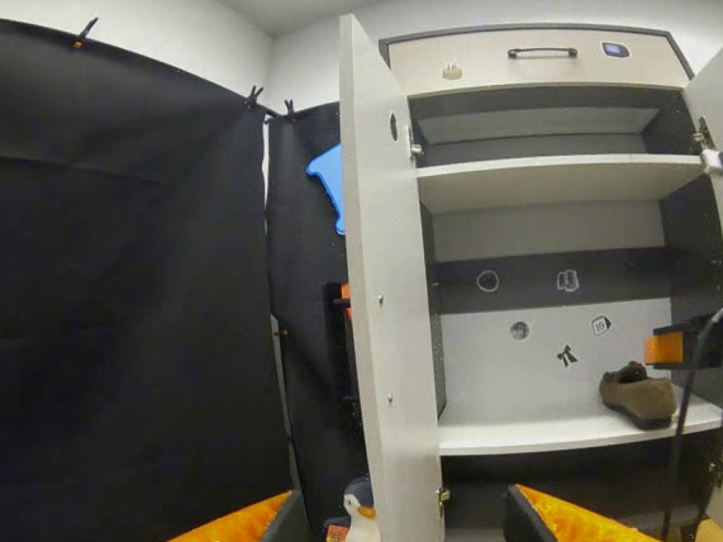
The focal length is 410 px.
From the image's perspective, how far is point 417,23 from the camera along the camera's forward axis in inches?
51.18

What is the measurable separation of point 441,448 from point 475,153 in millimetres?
577

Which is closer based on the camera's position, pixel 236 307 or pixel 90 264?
pixel 90 264

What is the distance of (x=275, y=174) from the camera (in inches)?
45.92

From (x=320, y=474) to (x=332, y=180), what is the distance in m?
0.976

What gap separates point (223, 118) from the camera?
3.381 feet

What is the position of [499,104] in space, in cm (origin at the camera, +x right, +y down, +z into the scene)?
(20.3, -30.0, 55.5)

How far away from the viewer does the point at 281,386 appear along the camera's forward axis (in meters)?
1.115

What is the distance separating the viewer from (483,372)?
2.276 ft

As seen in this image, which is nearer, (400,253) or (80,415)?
(400,253)

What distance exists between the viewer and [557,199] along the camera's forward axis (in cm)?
63.8

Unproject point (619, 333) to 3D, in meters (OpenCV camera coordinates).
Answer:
(0.471, 0.119, 0.625)

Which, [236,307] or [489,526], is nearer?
[489,526]

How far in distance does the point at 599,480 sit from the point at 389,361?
0.596 m

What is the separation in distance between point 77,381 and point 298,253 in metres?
0.690

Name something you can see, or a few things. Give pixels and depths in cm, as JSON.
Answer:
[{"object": "white shoe cabinet", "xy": [550, 179], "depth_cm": 51.9}, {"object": "brown shoe", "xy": [641, 393], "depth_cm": 43.9}, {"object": "small penguin toy", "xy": [361, 526], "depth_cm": 55.6}]

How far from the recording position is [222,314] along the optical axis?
3.216 ft

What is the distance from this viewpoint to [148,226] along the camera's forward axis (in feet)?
2.713
